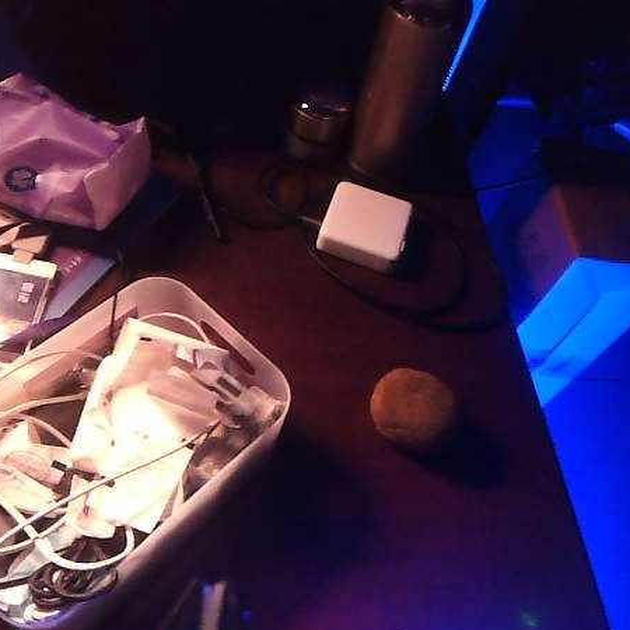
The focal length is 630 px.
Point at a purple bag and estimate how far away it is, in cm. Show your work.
Pixel: (67, 167)
Edges: (29, 215), (69, 104)
Size in pixels = √((69 − 29)² + (215 − 104)²) = 118 px
Actual size ≈ 9.9 cm
Distance from the camera = focal length × actual size / size in pixels = 630 × 9.9 / 118 = 52.9 cm
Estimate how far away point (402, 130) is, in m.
0.621
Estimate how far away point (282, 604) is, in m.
0.443
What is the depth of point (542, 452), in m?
0.532
